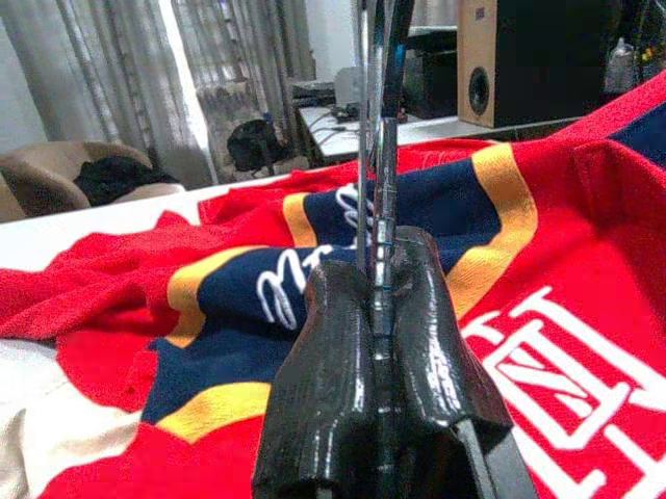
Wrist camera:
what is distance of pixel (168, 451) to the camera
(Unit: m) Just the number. 0.157
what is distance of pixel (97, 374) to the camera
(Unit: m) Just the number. 0.238
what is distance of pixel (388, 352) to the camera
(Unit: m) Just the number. 0.070
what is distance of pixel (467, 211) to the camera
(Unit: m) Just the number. 0.207
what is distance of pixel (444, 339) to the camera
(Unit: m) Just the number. 0.064
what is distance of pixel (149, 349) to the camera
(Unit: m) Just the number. 0.226
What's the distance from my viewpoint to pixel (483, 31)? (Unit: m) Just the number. 0.927
